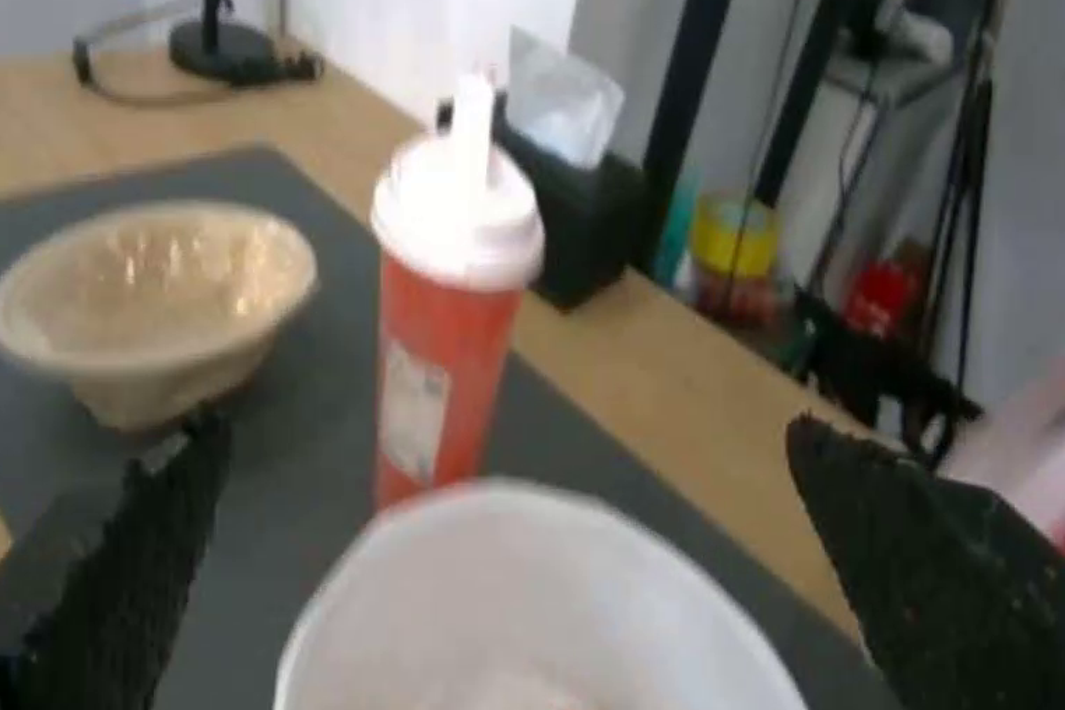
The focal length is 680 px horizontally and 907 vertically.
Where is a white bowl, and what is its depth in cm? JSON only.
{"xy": [150, 306], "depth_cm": 50.6}
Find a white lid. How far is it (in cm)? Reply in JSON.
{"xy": [453, 206], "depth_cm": 32.8}
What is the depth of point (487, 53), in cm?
84.8
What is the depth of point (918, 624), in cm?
9.3
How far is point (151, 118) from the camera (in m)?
0.754
